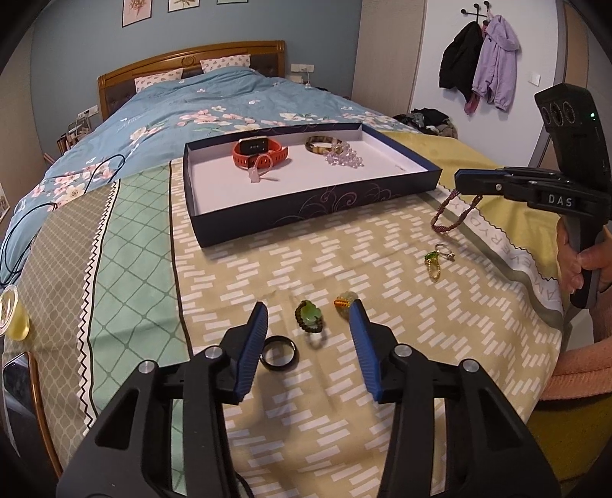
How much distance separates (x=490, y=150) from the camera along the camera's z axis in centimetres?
118.5

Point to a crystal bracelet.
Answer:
(344, 157)

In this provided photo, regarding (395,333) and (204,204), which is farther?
(204,204)

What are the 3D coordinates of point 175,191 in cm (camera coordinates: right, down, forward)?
(-15.5, -6.5, 23.9)

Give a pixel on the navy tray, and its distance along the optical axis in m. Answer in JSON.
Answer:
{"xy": [306, 215], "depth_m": 0.211}

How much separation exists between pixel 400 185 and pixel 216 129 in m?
0.503

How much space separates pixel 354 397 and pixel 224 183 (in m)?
0.242

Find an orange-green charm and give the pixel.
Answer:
[344, 300]

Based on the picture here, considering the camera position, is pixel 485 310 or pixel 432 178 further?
pixel 432 178

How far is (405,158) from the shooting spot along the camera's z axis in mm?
316

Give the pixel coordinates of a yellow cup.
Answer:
[15,314]

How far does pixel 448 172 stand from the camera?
33.6 cm

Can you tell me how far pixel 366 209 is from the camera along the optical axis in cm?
23.5

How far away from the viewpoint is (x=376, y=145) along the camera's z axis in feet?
1.186

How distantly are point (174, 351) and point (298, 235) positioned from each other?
5.25 inches

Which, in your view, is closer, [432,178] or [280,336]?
[280,336]

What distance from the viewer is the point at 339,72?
6.876 ft

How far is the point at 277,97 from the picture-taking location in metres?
1.069

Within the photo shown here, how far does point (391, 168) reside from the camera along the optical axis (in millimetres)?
312

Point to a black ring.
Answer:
(278, 353)

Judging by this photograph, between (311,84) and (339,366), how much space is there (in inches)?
105.54

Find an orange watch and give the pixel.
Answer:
(260, 151)

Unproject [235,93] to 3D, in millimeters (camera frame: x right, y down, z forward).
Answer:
(-492, -1027, 1279)
